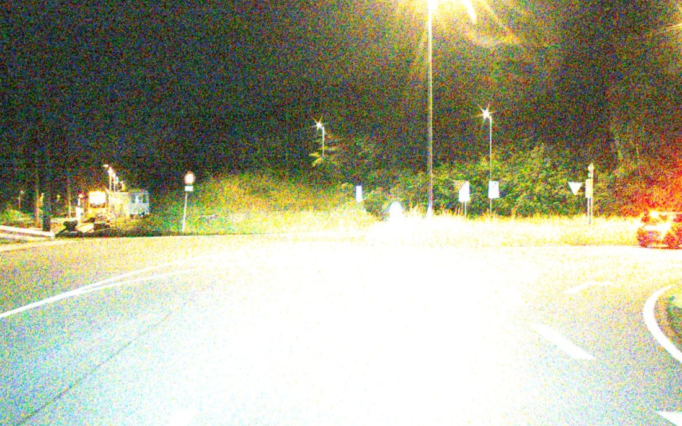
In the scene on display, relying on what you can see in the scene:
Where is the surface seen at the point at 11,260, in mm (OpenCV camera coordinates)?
(-7389, 1026, 22659)

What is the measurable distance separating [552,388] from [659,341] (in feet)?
13.9

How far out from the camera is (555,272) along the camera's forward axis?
26.5m

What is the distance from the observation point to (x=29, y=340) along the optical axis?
10794 millimetres

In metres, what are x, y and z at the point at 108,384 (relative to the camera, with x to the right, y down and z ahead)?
(-1.91, 1.35, 8.30)

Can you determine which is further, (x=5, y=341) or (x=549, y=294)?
(x=549, y=294)

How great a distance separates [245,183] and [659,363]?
139ft

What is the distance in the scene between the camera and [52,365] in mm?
9238

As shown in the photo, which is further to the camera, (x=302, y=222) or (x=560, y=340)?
(x=302, y=222)

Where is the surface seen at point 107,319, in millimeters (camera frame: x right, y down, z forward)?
(-2982, 1299, 12879)

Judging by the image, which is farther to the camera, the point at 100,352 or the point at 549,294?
the point at 549,294

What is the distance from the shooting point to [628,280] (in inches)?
962

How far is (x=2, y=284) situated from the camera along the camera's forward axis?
17.1m

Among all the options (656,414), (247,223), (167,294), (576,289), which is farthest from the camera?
(247,223)

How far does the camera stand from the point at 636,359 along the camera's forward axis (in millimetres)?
10544

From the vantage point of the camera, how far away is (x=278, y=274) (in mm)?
21295

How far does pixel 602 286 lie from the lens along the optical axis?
2197 centimetres

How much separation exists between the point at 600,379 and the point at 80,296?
29.0ft

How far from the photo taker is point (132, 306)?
46.6 ft

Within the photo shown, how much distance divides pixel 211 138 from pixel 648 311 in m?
53.7

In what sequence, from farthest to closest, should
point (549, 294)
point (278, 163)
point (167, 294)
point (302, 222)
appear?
1. point (278, 163)
2. point (302, 222)
3. point (549, 294)
4. point (167, 294)

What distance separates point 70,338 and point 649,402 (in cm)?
616

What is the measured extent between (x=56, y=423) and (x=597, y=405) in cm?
412
